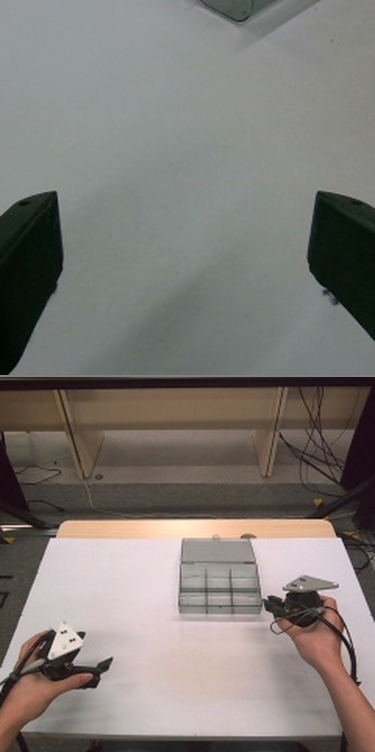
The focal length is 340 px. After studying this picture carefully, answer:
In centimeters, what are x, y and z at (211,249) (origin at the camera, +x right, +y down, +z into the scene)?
(1.1, 2.9, 16.1)

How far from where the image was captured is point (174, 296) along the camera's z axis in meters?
0.150

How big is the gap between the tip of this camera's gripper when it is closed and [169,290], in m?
0.056

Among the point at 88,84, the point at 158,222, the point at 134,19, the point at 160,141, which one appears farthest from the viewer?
the point at 134,19

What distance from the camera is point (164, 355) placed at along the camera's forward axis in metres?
0.138

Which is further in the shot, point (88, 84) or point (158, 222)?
point (88, 84)

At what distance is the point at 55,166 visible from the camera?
19.3cm

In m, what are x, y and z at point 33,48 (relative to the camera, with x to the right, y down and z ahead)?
(-0.120, -0.108, 0.254)

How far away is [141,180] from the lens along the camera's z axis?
18.5cm

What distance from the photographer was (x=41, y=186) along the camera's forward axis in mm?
186

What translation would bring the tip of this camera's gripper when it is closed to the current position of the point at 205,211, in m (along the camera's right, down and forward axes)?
(0.008, 0.006, 0.059)

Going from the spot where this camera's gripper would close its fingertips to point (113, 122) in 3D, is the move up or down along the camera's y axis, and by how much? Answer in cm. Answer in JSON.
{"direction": "up", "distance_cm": 4.7}

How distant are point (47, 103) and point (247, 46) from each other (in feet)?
0.473

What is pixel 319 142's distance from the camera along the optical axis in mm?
192

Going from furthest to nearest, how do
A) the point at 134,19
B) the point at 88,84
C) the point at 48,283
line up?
the point at 134,19 → the point at 88,84 → the point at 48,283

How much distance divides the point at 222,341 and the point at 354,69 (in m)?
0.184

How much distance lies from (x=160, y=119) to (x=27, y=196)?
90 mm

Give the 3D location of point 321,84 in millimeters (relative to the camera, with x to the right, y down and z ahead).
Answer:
(82, -63, 216)

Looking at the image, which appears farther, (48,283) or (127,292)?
(127,292)

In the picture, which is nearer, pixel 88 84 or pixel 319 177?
pixel 319 177

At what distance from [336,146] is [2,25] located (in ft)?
0.912

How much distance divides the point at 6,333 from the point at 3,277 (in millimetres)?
12

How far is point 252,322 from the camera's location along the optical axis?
0.470 feet

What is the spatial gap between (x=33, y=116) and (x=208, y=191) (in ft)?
0.421

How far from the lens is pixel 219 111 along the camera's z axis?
20.8 centimetres

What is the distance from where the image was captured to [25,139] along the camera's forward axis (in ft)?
0.673

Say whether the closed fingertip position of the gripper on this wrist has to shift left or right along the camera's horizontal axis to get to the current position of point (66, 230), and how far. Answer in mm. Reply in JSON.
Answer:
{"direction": "left", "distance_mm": 64}
